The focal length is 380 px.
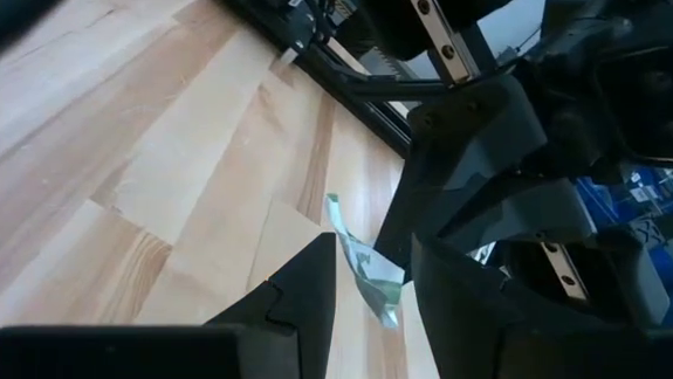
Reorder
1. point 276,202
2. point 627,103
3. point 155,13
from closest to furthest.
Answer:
point 627,103, point 276,202, point 155,13

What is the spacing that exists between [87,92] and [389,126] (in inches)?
13.40

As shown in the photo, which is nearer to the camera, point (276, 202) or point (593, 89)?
point (593, 89)

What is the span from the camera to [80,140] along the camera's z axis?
0.188 metres

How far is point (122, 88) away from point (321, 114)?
8.21 inches

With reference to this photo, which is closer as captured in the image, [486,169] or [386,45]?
[486,169]

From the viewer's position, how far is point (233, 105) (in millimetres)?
299

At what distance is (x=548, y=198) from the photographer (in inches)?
5.70

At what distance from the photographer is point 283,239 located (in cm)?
25.2

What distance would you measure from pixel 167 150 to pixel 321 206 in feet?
0.406

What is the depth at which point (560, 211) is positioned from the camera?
14.6 centimetres

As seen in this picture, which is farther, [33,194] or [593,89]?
[33,194]

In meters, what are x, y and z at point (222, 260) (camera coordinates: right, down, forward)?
(-0.062, 0.039, 0.207)

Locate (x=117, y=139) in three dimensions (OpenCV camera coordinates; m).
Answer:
(-0.118, -0.027, 0.204)

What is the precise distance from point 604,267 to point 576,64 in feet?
0.291

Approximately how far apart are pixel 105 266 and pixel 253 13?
0.310 meters

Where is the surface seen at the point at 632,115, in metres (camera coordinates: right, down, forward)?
(0.105, -0.026, 0.132)

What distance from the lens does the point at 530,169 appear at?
15.0 cm

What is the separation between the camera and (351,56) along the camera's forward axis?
18.80 inches

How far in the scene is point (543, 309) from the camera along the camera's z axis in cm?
6.3

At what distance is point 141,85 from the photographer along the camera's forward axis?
0.240 m

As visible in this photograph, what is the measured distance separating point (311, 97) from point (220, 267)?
0.823 feet

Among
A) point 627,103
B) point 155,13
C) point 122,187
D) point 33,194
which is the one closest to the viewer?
point 627,103
